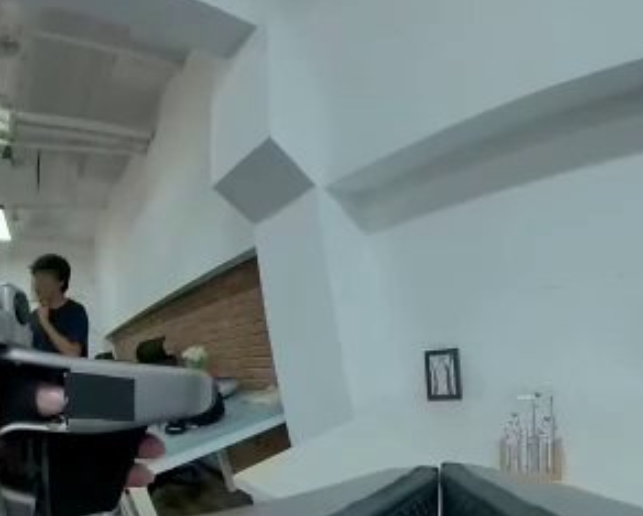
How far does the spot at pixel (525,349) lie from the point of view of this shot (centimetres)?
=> 72.9 cm
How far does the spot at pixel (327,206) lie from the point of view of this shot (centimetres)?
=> 109.6 cm
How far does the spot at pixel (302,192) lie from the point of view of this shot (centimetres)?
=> 114.7 cm
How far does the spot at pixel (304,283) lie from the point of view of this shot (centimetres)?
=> 112.4 cm
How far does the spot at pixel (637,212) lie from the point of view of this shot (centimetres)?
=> 53.2 cm
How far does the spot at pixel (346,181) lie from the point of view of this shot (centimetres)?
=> 107.6 cm
